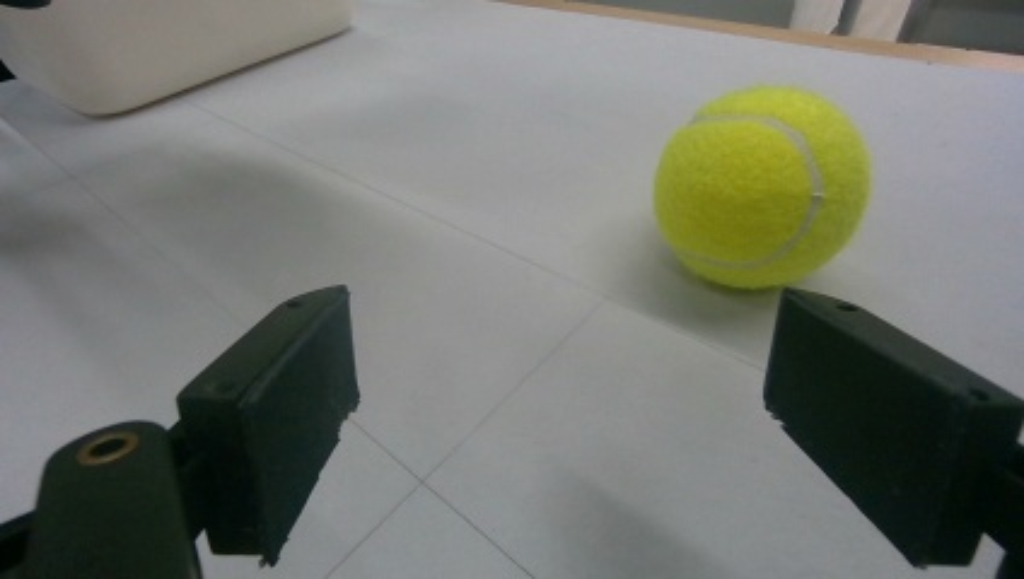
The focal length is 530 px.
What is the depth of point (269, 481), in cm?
6.8
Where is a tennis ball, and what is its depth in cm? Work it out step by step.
Location: (761, 182)
Endpoints: (761, 88), (761, 285)
Apparent size = 285 − 88 = 197 px
Real size ≈ 6.2 cm
Distance = focal length × real size ÷ apparent size = 530 × 6.2 ÷ 197 = 16.7 cm
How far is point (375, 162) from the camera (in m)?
0.29
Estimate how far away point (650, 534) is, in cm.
13.1
